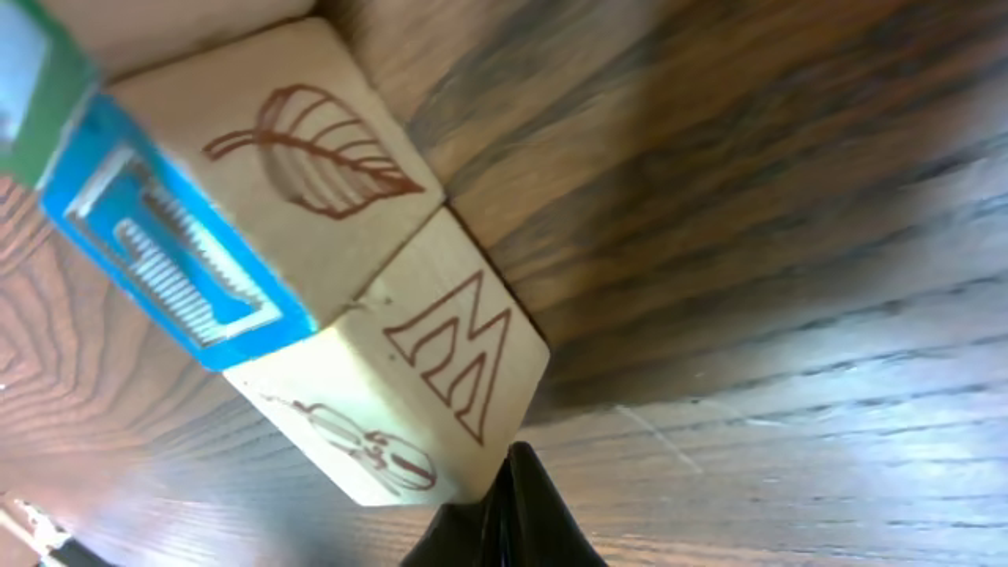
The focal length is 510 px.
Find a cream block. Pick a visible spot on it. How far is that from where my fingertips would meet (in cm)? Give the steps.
Where the fingertips would meet: at (498, 469), depth ~ 9.5 cm
Cream block: at (397, 394), depth ~ 6.2 cm
Ahead = object depth - fingertip depth = 6.2 - 9.5 = -3.3 cm
Right of the fingertips ~ -1.2 cm
Down from the fingertips ~ -2.1 cm
Total distance = sqrt(ahead**2 + right**2 + down**2) = sqrt((-3.3)**2 + (-1.2)**2 + (-2.1)**2) = 4.1 cm
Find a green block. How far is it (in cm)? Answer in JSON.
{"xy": [48, 70], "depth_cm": 4.9}
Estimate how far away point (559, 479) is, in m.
0.111
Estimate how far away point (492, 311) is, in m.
0.079
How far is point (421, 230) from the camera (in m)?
0.071
